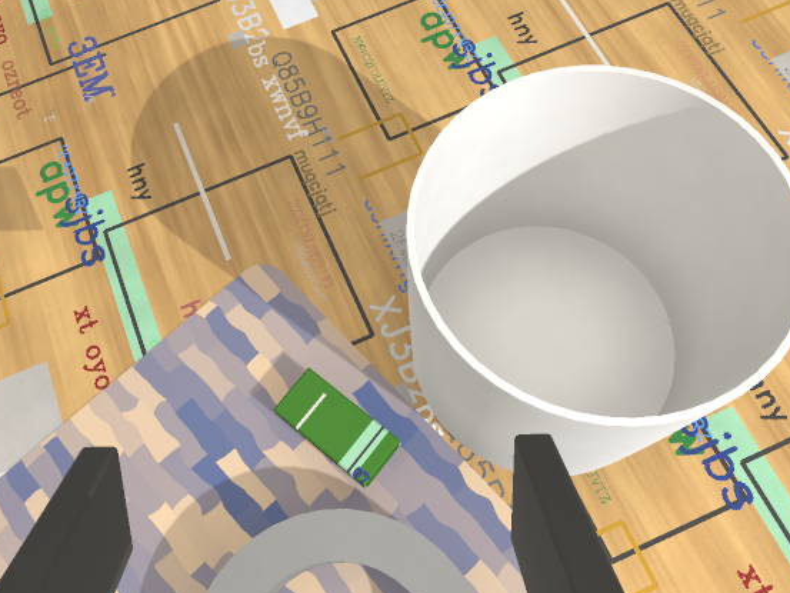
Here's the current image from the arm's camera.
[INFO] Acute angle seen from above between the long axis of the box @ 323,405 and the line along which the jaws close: 41°
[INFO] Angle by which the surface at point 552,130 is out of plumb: 0°
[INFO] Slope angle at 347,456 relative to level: 1°
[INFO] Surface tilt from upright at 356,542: 90°
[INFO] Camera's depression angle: 70°
